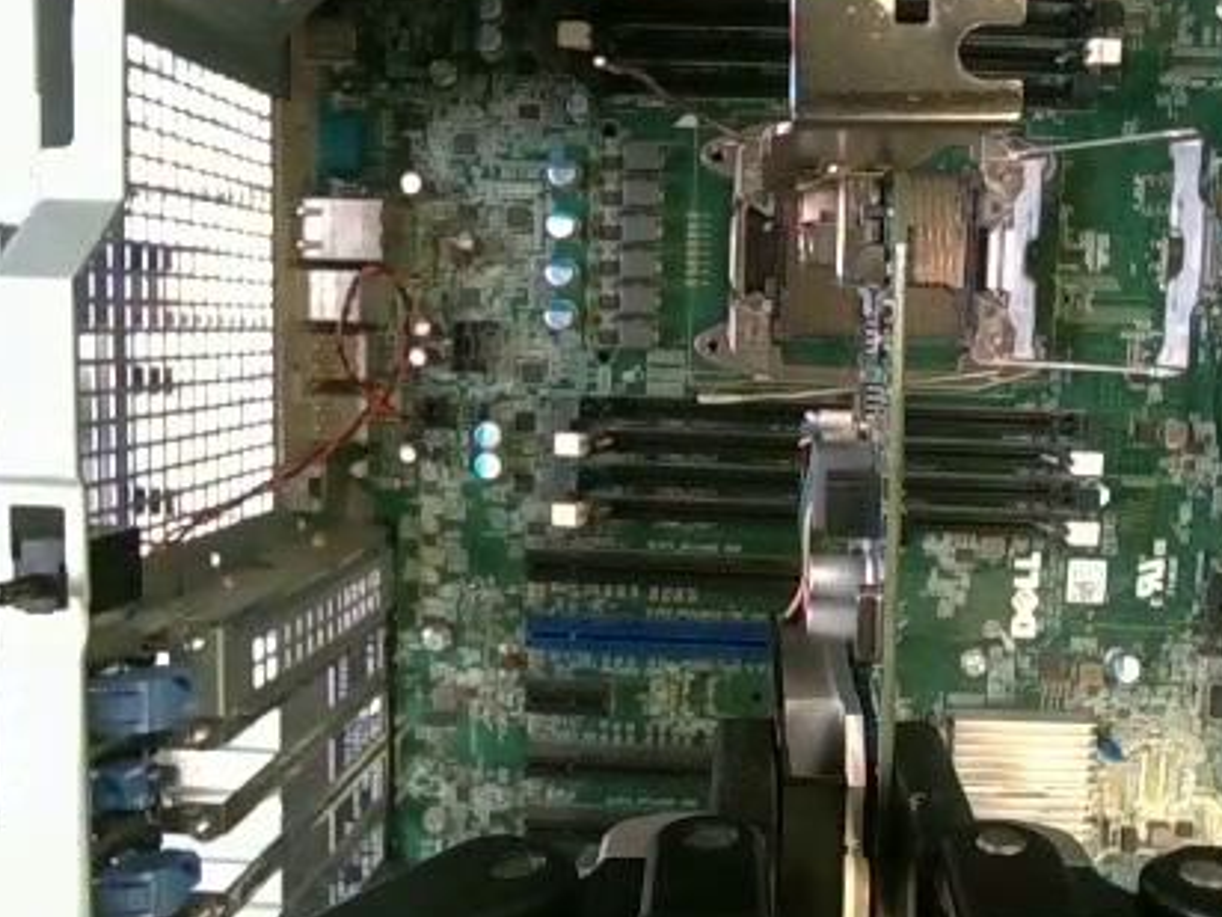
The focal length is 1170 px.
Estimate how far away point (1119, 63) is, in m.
0.329
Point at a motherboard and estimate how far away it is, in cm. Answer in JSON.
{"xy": [618, 342], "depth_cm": 34.3}
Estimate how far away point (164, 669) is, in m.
0.240
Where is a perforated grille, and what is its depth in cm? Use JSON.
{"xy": [179, 289], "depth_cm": 26.2}
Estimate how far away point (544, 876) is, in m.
0.102
